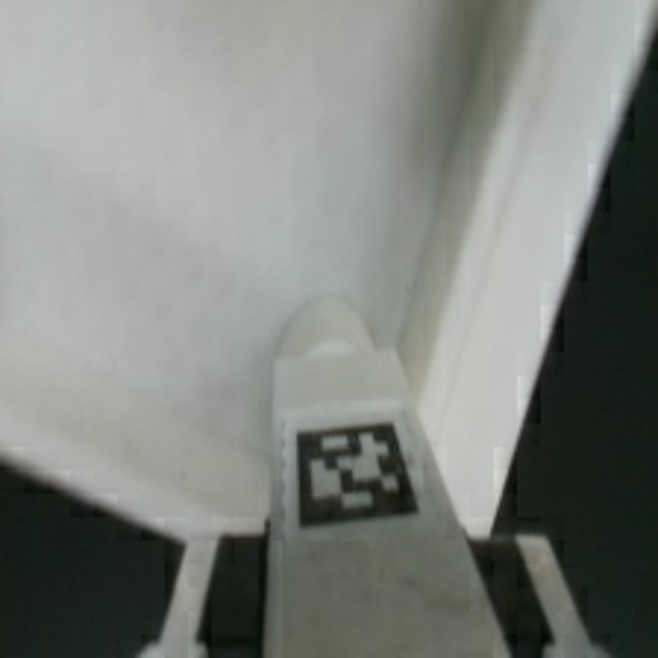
Prompt: Camera distance of the surface at (x=588, y=541), in inches? Tell me briefly.
Response: 6.6 in or so.

Prompt: Distance, the surface at (x=218, y=489) to the surface at (x=471, y=527), in inches? Tell me briefly.
Response: About 2.8 in apart.

Prompt: Which is farther away in this picture, the surface at (x=574, y=556) or the surface at (x=471, y=527)? Tell me briefly.
Response: The surface at (x=574, y=556) is further.

Prompt: Is the surface at (x=218, y=489) at less than 3 in from the camera?
Response: No

